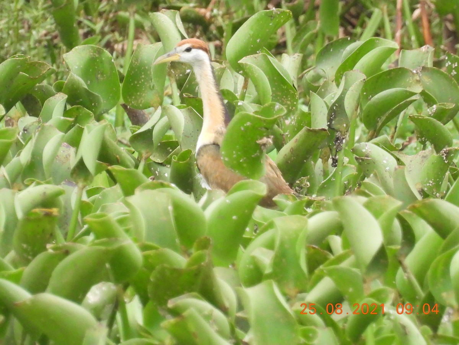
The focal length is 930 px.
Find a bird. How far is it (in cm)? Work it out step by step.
Location: (218, 125)
Opposite edges: (179, 42), (261, 205)
Apparent size = sqrt((261 - 179)**2 + (205 - 42)**2) = 182 px
Actual size ~ 19.9 cm
Distance = focal length * actual size / apparent size = 930 * 19.9 / 182 = 101.7 cm
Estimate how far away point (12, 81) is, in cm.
91.2
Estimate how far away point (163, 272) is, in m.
0.647
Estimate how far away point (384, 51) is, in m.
0.899
